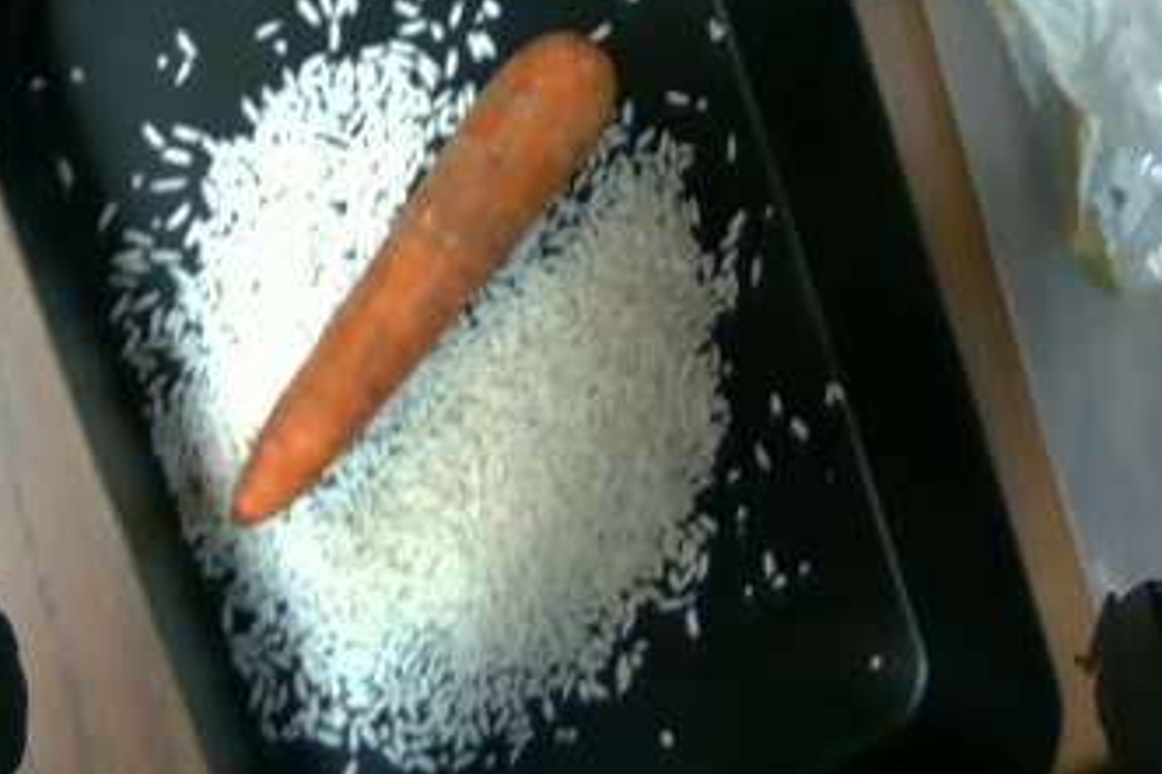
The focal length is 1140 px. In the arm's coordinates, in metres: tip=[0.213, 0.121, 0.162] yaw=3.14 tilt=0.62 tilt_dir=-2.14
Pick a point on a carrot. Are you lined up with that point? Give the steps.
Carrot: pixel (509, 162)
Going straight down, the gripper lands at: (282, 441)
Offset right in the image: about 0.046 m
Offset up in the image: about 0.060 m
Image right, in the arm's axes = (cos(yaw), sin(yaw)) = (cos(3.14), sin(3.14)) = (-1.000, 0.002)
Image up, in the arm's axes = (-sin(yaw), cos(yaw)) = (-0.002, -1.000)
Move = offset right * image right + offset up * image up = 0.046 * (-1.000, 0.002) + 0.060 * (-0.002, -1.000) = (-0.046, -0.060) m
Target = tip + move = (0.213, 0.121) + (-0.046, -0.060) = (0.167, 0.061) m
Distance to move = sqrt((-0.046)^2 + (-0.060)^2) = 0.076 m
Lined up (within 0.02 m)? 0.076 >= 0.02, so no
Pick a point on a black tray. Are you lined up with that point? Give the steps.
Black tray: pixel (841, 758)
Going straight down, the gripper lands at: (282, 441)
Offset right in the image: about 0.149 m
Offset up in the image: about -0.089 m
Image right, in the arm's axes = (cos(yaw), sin(yaw)) = (cos(3.14), sin(3.14)) = (-1.000, 0.002)
Image up, in the arm's axes = (-sin(yaw), cos(yaw)) = (-0.002, -1.000)
Move = offset right * image right + offset up * image up = 0.149 * (-1.000, 0.002) + (-0.089) * (-0.002, -1.000) = (-0.149, 0.089) m
Target = tip + move = (0.213, 0.121) + (-0.149, 0.089) = (0.064, 0.210) m
Distance to move = sqrt((-0.149)^2 + 0.089^2) = 0.174 m
Lined up (within 0.02 m)? 0.174 >= 0.02, so no
